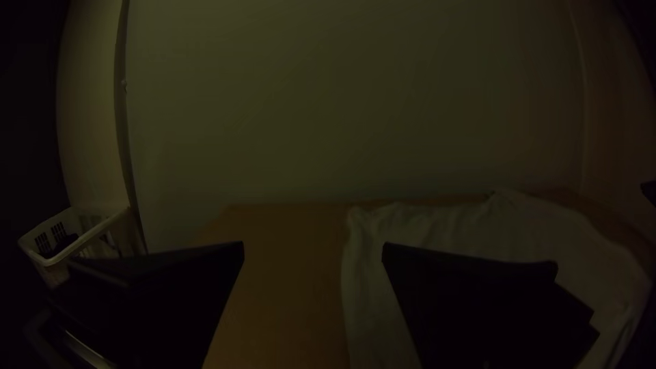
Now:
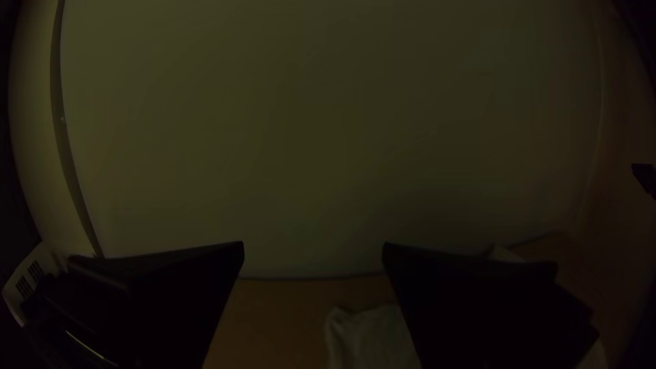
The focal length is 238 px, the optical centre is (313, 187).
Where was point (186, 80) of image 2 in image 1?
[243, 39]
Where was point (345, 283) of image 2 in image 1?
[361, 201]
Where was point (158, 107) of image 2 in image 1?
[219, 57]
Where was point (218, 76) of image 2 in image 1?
[266, 36]
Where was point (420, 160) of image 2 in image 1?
[412, 94]
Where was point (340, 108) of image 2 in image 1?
[349, 56]
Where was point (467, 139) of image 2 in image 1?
[448, 80]
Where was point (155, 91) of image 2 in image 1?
[218, 46]
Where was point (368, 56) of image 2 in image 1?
[365, 24]
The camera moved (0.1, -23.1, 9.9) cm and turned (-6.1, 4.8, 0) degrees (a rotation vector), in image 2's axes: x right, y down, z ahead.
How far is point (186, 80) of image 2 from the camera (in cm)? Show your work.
In image 1: (243, 39)
Lens distortion: too large to triangulate
Estimated depth ≈ 31.7 cm
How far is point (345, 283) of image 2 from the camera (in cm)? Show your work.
In image 1: (361, 201)
Lens distortion: too large to triangulate
Estimated depth ≈ 46.8 cm
